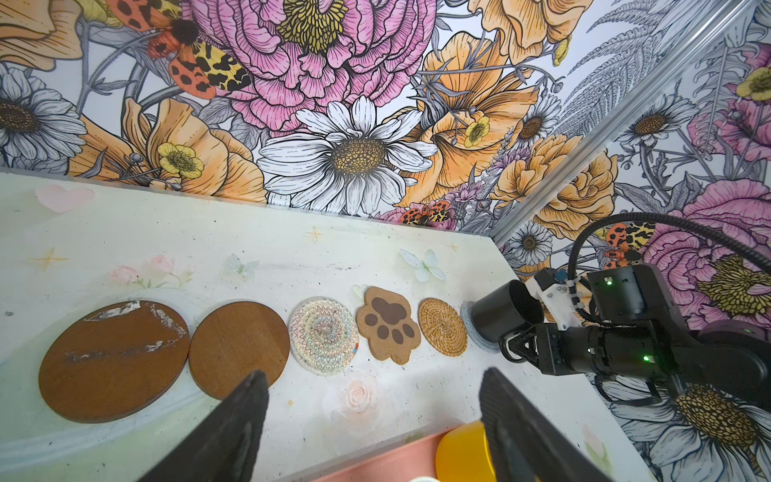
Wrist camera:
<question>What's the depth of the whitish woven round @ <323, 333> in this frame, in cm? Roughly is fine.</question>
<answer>38 cm.</answer>
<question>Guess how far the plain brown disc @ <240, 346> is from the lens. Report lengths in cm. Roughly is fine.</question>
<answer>32 cm.</answer>
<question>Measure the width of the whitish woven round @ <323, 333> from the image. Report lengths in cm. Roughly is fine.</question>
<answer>10 cm.</answer>
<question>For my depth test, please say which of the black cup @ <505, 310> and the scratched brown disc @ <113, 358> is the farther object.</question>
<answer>The black cup.</answer>
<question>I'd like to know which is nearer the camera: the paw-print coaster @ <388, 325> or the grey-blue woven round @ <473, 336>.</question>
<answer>The paw-print coaster.</answer>
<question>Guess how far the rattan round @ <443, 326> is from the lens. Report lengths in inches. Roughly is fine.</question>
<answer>20 in.</answer>
